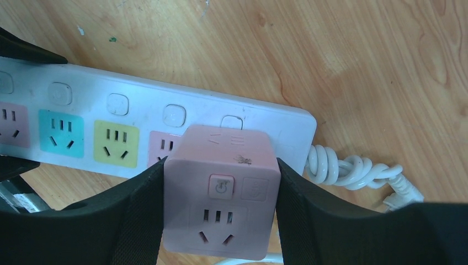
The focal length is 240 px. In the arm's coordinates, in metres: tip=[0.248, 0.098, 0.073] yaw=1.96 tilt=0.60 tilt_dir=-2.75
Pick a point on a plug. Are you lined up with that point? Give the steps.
Plug: pixel (223, 175)
Where the gripper would land if lowered straight down: (222, 162)
Error right in the image ~ 0.001 m
Error up in the image ~ 0.006 m (measured parallel to the ground, though from here the point appears below the landing spot)
Image right, in the arm's axes = (cos(yaw), sin(yaw)) = (cos(1.96), sin(1.96)) = (-0.379, 0.925)
Image up, in the arm's axes = (-sin(yaw), cos(yaw)) = (-0.925, -0.379)
Move = error right * image right + error up * image up = 0.001 * (-0.379, 0.925) + 0.006 * (-0.925, -0.379) = (-0.006, -0.001) m
Goal = tip + move = (0.248, 0.098) + (-0.006, -0.001) = (0.242, 0.097) m
Length of the move = sqrt((-0.006)**2 + (-0.001)**2) = 0.006 m
Lined up (within 0.02 m)? 0.006 < 0.02, so yes
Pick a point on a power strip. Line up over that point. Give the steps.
Power strip: pixel (91, 120)
Where the gripper would land if lowered straight down: (222, 162)
Error right in the image ~ -0.097 m
Error up in the image ~ 0.020 m
Image right, in the arm's axes = (cos(yaw), sin(yaw)) = (cos(1.96), sin(1.96)) = (-0.379, 0.925)
Image up, in the arm's axes = (-sin(yaw), cos(yaw)) = (-0.925, -0.379)
Move = error right * image right + error up * image up = -0.097 * (-0.379, 0.925) + 0.020 * (-0.925, -0.379) = (0.018, -0.097) m
Goal = tip + move = (0.248, 0.098) + (0.018, -0.097) = (0.266, 0.001) m
Length of the move = sqrt(0.018**2 + (-0.097)**2) = 0.099 m
Lined up before moving (within 0.02 m)? 0.099 >= 0.02, so no
